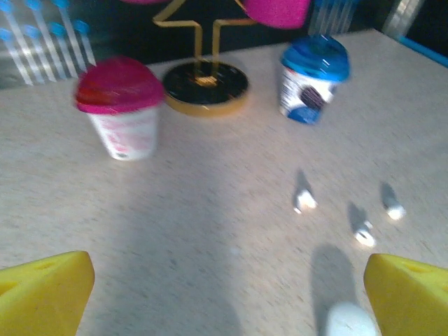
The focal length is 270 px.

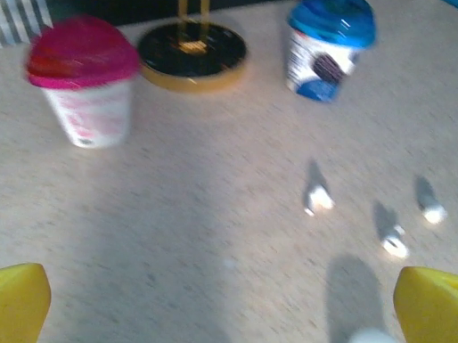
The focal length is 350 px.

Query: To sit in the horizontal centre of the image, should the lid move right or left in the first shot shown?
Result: right
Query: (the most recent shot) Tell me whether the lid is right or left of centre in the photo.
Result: left
